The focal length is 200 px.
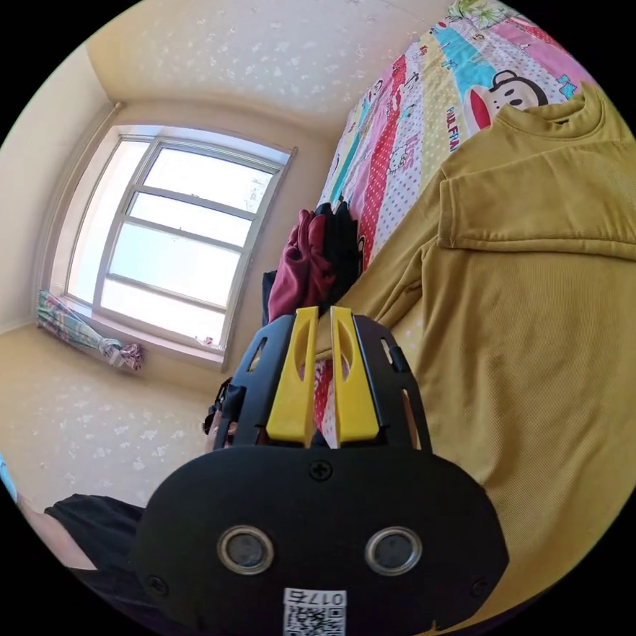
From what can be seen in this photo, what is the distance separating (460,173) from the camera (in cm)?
18.7

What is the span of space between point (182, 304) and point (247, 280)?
0.64 meters

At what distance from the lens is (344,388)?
74 mm

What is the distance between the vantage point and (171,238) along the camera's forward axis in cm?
139.0

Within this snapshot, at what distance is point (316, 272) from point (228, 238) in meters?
1.48

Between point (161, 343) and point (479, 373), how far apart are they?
1824mm

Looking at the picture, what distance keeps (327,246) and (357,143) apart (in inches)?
25.71

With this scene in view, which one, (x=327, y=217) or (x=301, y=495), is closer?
(x=301, y=495)

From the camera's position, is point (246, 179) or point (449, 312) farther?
point (246, 179)

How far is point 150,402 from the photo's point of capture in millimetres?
1072

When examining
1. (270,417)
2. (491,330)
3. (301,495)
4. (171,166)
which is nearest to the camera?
(301,495)

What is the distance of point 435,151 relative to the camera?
26.0cm

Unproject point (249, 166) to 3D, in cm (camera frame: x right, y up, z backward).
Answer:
(-61.6, 135.3, -145.6)

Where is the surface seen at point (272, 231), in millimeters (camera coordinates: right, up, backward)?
(-347, 663, -1449)

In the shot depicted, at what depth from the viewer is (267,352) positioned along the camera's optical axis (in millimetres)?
88

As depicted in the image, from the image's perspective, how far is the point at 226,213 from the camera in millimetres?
1502

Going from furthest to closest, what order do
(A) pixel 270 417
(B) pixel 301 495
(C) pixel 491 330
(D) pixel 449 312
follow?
1. (D) pixel 449 312
2. (C) pixel 491 330
3. (A) pixel 270 417
4. (B) pixel 301 495

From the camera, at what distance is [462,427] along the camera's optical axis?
0.478 feet

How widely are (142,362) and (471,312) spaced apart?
1.94m

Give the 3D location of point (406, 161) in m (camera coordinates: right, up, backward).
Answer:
(0.193, 0.341, -0.340)

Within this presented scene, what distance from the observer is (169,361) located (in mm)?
1346

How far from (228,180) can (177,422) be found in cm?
195.0

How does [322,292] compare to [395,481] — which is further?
[322,292]
